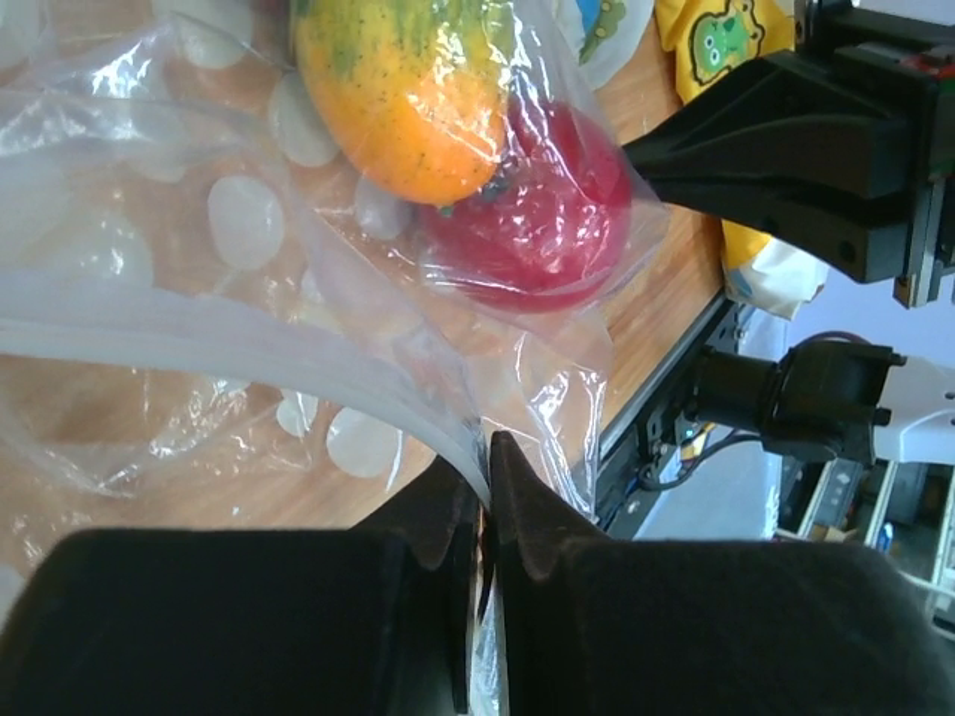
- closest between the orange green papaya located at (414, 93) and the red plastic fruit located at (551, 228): The orange green papaya
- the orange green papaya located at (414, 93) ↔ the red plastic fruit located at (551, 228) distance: 0.067 meters
